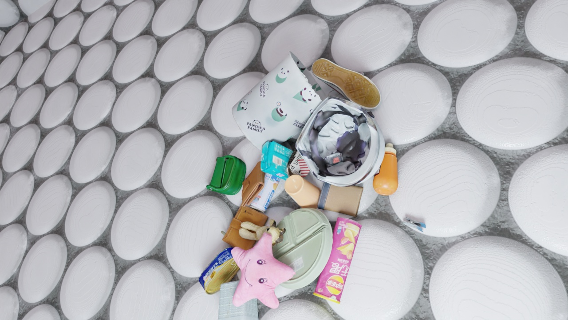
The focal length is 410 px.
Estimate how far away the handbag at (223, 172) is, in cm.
135.3
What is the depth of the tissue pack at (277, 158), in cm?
123.0
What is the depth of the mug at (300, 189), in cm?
115.9
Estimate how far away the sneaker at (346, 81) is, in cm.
126.4
